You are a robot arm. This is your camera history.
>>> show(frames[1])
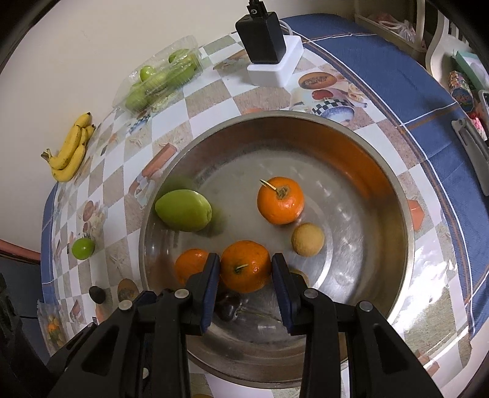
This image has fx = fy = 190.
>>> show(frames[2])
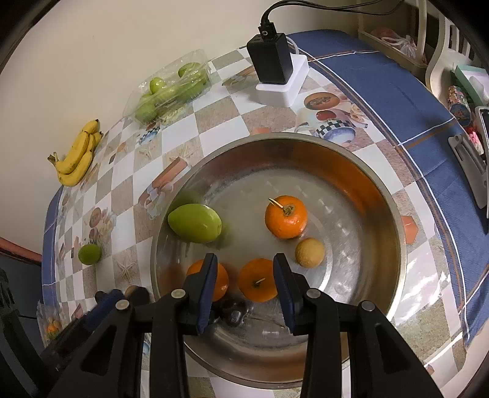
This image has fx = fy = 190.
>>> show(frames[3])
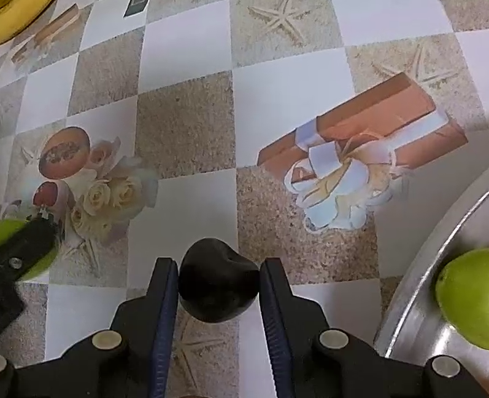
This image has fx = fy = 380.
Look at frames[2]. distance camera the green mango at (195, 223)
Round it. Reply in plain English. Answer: Approximately 17 cm.
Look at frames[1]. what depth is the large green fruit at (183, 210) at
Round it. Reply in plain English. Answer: The camera is 15 cm from the large green fruit at (183, 210).
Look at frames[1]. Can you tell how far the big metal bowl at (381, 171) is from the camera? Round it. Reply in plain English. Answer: It's about 11 cm away.
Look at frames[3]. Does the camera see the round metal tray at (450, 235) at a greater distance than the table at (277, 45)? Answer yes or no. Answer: No.
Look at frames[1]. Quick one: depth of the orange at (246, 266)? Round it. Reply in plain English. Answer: Estimated at 12 cm.
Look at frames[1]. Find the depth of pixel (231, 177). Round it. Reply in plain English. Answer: It's 18 cm away.
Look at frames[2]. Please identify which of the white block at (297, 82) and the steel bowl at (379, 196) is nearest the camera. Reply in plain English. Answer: Should be the steel bowl.
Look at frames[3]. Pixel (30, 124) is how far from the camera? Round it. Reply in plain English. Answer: 27 cm.
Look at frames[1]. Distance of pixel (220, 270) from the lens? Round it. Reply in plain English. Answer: The depth is 12 cm.
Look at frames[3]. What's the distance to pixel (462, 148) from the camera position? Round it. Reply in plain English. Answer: About 16 cm.
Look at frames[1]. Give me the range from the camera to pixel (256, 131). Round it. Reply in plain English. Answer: Roughly 17 cm.
